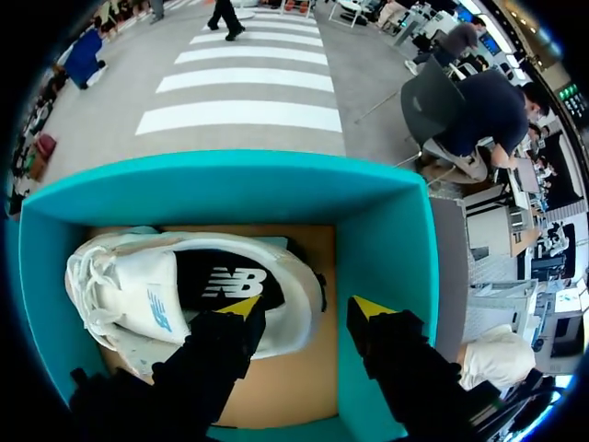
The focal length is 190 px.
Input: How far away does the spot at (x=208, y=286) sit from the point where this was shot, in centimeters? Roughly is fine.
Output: 14 cm.
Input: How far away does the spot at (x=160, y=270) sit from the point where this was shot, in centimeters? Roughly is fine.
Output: 8 cm.
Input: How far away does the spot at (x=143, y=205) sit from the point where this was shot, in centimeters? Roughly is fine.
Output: 10 cm.
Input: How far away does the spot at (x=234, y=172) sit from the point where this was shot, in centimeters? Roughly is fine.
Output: 8 cm.
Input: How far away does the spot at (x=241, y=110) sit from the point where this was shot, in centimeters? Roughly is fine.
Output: 105 cm.
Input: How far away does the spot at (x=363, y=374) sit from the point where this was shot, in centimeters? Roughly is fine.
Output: 14 cm.
